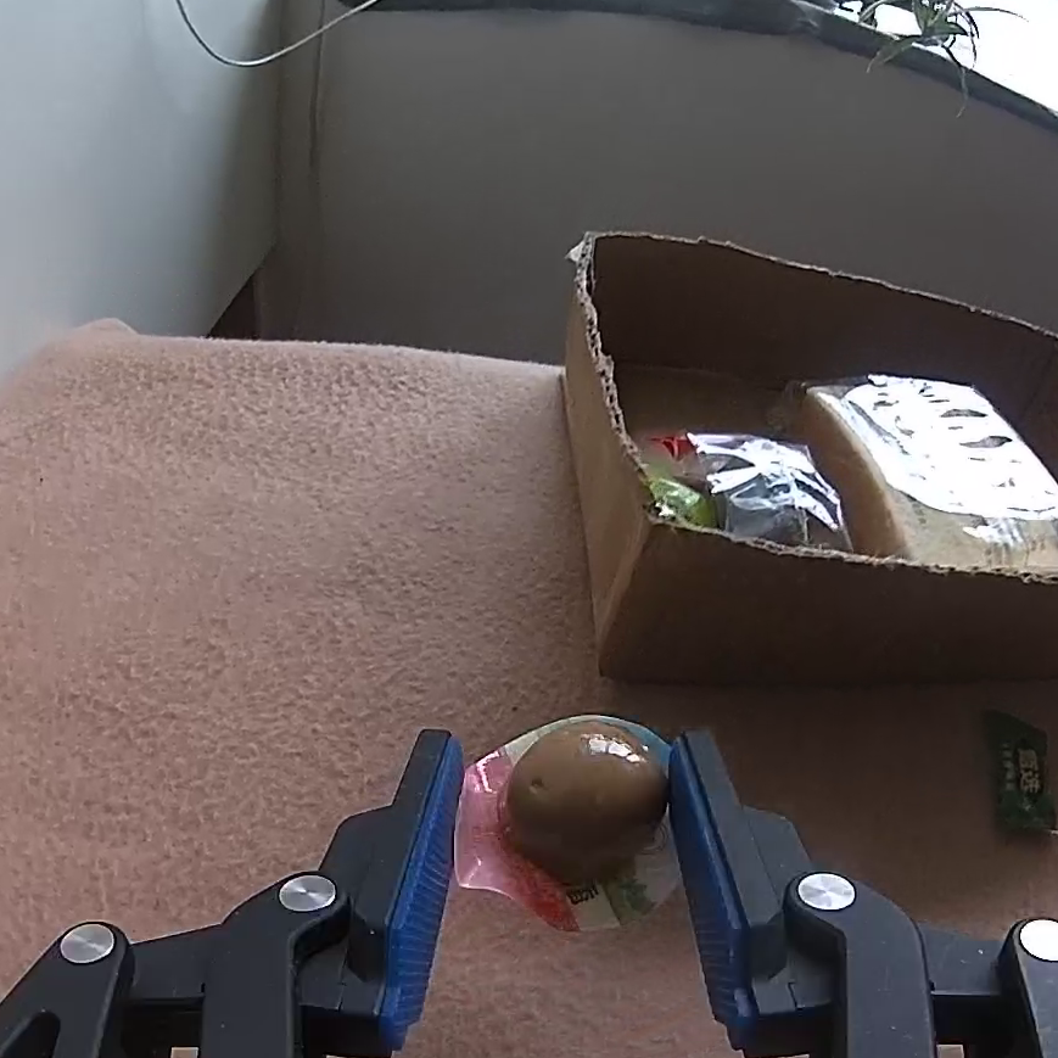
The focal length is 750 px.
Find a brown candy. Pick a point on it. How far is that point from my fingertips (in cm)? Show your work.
Where the fingertips would meet: pixel (566, 757), depth ≈ 13.1 cm
Brown candy: pixel (583, 791), depth ≈ 11.2 cm
Forward = object depth − fingertip depth = 11.2 − 13.1 = -1.9 cm
Right of the fingertips ≈ 0.3 cm
Down from the fingertips ≈ 0.1 cm
Straight-line distance = √(forward² + right² + down²) = √((-1.9)² + 0.3² + 0.1²) = 1.9 cm
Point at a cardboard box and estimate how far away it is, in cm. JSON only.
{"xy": [692, 335], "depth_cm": 30.3}
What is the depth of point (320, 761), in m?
0.17
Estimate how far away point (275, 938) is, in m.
0.07
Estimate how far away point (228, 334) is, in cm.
69.8
